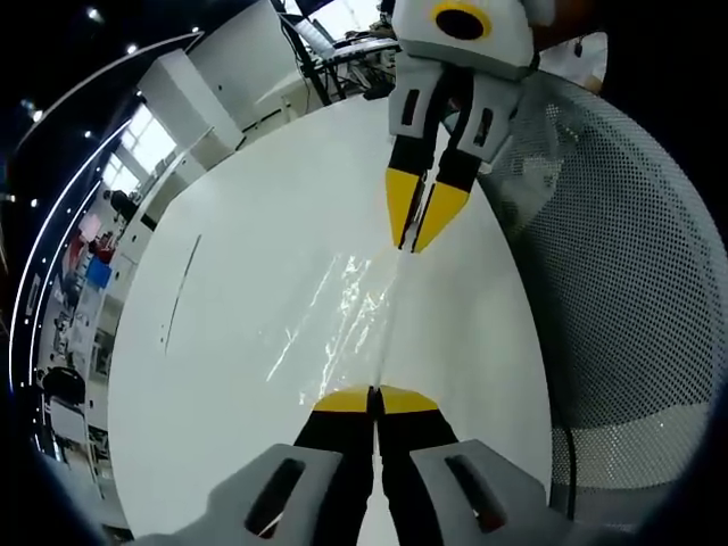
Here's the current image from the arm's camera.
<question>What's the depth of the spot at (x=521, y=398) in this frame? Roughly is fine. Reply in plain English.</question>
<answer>The distance from the camera to the spot at (x=521, y=398) is 15 centimeters.</answer>
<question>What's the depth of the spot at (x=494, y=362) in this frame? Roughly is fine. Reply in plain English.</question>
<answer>The distance from the camera to the spot at (x=494, y=362) is 18 centimeters.</answer>
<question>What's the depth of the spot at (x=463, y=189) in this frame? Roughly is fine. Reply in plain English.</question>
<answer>The distance from the camera to the spot at (x=463, y=189) is 14 centimeters.</answer>
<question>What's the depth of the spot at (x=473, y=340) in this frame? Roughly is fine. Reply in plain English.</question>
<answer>The distance from the camera to the spot at (x=473, y=340) is 19 centimeters.</answer>
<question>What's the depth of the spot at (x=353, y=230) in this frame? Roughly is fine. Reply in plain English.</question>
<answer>The distance from the camera to the spot at (x=353, y=230) is 30 centimeters.</answer>
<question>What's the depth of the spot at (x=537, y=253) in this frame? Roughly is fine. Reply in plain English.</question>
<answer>The distance from the camera to the spot at (x=537, y=253) is 21 centimeters.</answer>
